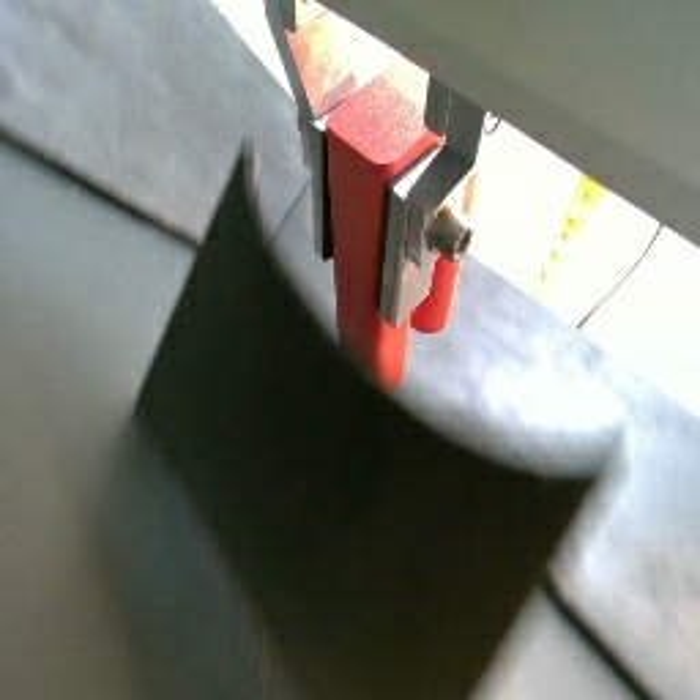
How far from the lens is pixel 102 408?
0.432 feet

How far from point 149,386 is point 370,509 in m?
0.086

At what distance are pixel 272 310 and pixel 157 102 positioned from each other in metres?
0.310

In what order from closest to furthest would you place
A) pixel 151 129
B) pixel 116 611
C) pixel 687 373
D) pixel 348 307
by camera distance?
1. pixel 116 611
2. pixel 348 307
3. pixel 151 129
4. pixel 687 373

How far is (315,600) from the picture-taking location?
101 millimetres

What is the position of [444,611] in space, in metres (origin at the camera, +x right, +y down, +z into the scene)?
(0.021, 0.039, 0.086)

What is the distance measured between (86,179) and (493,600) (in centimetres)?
32.6

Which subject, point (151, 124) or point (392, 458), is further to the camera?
point (151, 124)

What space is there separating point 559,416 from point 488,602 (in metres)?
0.299

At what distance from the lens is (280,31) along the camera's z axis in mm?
113

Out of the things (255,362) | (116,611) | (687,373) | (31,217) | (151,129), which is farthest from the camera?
(687,373)

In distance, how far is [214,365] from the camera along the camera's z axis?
12.8 cm

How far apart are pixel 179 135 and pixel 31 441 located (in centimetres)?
31.9

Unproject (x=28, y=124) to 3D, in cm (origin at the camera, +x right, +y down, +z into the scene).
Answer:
(-19.8, -10.8, 26.8)

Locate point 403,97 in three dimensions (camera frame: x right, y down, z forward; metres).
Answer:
(0.018, -0.055, 0.122)

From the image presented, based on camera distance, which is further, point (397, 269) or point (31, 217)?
point (31, 217)

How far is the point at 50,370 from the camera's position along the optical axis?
129mm

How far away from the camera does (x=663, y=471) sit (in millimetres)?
317

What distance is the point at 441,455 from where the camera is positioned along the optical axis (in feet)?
0.298

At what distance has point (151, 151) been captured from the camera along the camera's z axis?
0.346 metres

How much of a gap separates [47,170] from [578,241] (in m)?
0.499

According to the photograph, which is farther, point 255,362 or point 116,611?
point 255,362

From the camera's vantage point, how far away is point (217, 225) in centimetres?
13.6
